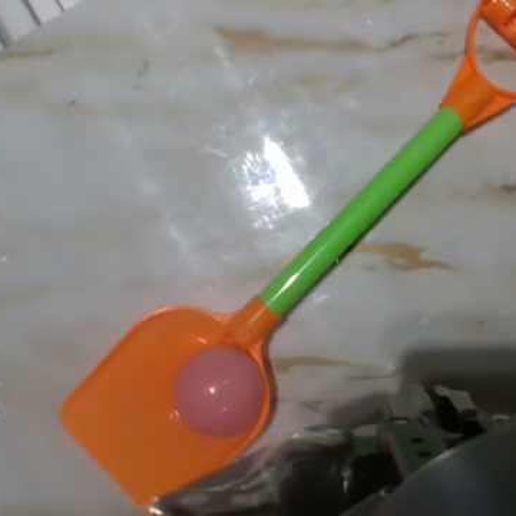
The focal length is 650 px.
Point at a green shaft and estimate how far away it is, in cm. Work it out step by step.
Location: (436, 135)
Opposite edges: (268, 307), (456, 114)
Size in the image = √((456 - 268)² + (307 - 114)²) = 269 px
Real size ≈ 16.6 cm
Depth = focal length × real size / size in the image = 650 × 16.6 / 269 = 40.1 cm
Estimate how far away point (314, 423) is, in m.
0.424
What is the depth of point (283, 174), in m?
0.424
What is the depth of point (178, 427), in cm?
39.6
